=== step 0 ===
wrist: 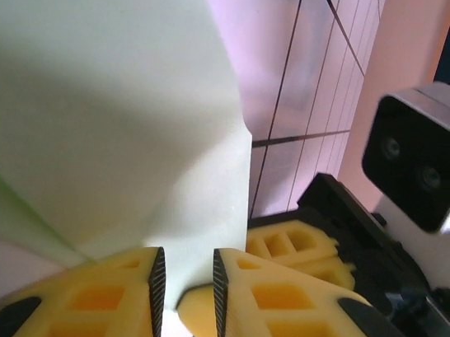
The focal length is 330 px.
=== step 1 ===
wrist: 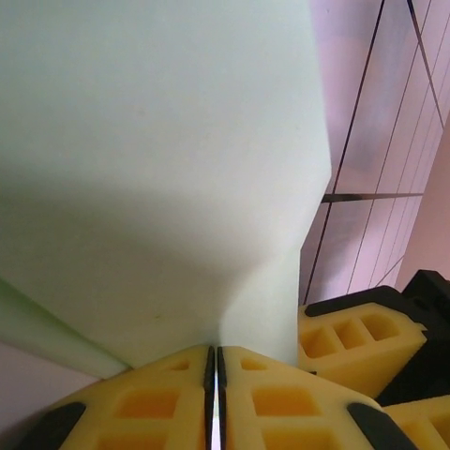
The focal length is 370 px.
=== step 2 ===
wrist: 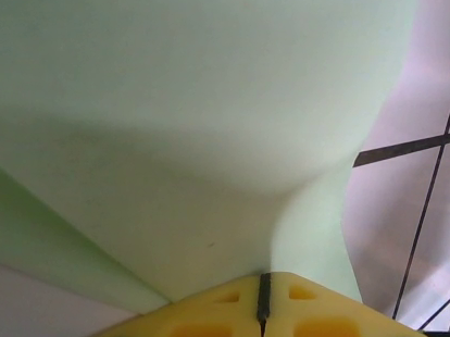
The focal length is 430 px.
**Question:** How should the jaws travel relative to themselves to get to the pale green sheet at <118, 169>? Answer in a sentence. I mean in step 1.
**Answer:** For the jaws to reach the pale green sheet at <118, 169>, they need to travel 0.6 inches left, 2.1 inches up and 0.5 inches back.

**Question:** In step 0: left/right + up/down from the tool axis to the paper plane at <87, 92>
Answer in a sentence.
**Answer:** The alignment correction needed for the paper plane at <87, 92> in the gripper's frame is 0.9 inches left and 2.0 inches up.

